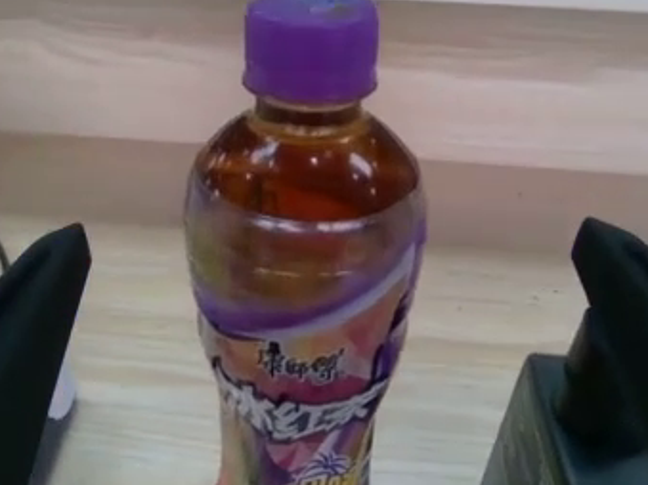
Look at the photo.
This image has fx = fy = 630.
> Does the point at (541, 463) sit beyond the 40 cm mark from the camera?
no
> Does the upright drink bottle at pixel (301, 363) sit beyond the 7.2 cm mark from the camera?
yes
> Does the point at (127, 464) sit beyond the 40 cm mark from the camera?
no
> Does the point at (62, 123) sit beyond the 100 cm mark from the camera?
no
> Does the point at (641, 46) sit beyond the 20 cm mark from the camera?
yes
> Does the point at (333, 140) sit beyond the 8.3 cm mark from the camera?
yes
